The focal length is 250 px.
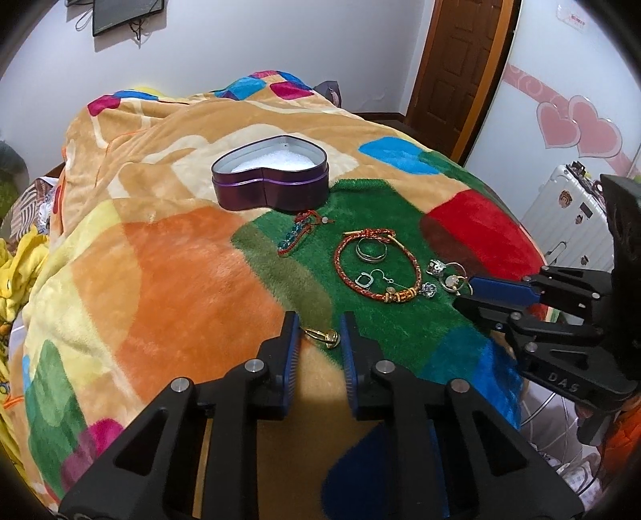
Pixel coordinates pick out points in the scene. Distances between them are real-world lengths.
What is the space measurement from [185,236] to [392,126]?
85.05 inches

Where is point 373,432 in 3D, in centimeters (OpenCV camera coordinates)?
(2.3, 7.7, 8.6)

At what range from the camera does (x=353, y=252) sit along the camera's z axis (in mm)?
169

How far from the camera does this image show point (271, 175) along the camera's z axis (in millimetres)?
175

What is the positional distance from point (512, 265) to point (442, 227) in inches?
3.19

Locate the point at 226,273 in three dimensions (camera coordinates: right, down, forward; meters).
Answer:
(-0.052, 0.009, 0.129)

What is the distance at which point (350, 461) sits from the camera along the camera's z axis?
76 millimetres

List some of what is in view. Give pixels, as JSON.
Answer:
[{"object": "small gold ring", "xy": [323, 335]}]

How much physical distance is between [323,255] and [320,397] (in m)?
0.093

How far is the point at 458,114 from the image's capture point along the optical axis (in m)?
1.419

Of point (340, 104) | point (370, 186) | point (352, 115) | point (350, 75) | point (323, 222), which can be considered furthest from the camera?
point (350, 75)

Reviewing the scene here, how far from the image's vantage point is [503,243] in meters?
0.191

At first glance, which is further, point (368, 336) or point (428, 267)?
point (428, 267)

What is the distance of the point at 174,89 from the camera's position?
94.7 centimetres

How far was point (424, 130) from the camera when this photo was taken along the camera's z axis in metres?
1.790

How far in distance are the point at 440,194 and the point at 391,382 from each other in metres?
0.200

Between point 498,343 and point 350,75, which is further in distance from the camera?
point 350,75

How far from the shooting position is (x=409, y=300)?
0.470 ft
